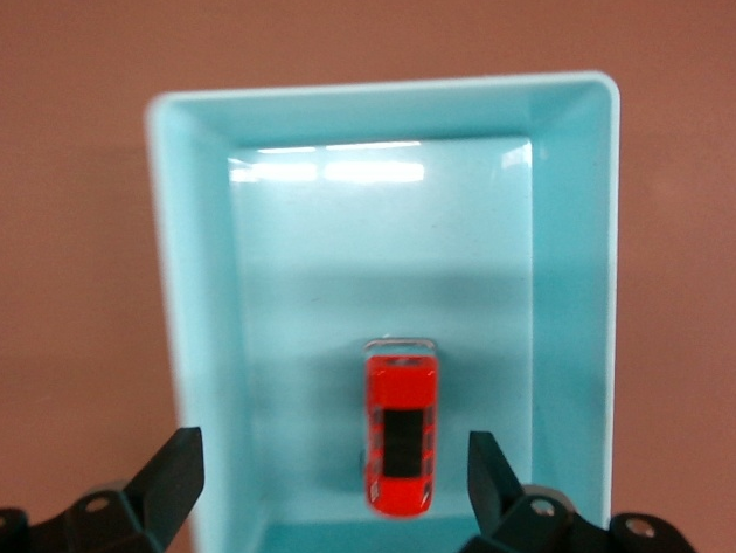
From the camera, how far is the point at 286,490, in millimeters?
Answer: About 361 millimeters.
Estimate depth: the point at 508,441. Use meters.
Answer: I'd say 0.354 meters.
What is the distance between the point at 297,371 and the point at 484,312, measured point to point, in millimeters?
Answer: 150 millimeters or so.
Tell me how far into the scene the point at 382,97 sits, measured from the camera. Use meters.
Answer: I'd estimate 0.229 meters.
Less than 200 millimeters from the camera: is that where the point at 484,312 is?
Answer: Nope.
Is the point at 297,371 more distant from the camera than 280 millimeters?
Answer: Yep.
